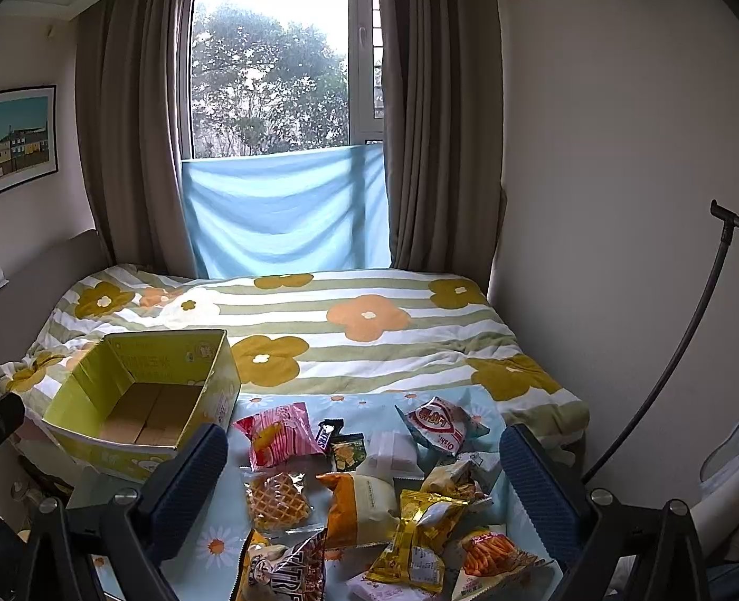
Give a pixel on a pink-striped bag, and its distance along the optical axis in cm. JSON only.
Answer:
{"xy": [279, 434], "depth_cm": 40.0}

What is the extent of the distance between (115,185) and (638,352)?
224.9cm

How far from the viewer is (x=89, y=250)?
121.2 centimetres

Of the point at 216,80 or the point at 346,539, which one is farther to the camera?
the point at 216,80

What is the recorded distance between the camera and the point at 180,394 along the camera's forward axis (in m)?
0.53

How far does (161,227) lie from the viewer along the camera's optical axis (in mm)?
1439

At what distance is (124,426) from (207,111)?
1644 millimetres

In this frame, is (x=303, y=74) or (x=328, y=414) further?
(x=303, y=74)

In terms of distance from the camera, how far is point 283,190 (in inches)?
61.25

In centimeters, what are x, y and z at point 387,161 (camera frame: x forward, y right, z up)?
(147.2, 8.8, 67.3)

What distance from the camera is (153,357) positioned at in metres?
0.52

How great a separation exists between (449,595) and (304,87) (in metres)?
1.91

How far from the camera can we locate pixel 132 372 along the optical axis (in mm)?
534

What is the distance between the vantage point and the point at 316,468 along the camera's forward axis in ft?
1.36

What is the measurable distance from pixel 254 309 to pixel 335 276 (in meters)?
0.39

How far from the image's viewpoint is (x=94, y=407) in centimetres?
42.3

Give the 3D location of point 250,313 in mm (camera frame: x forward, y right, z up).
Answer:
(1155, -441, -45)

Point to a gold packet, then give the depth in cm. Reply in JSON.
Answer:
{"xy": [422, 537], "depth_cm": 26.2}

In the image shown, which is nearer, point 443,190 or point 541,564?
point 541,564

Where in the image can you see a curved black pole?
[682, 344]

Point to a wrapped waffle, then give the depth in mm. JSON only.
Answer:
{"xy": [276, 500], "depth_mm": 336}
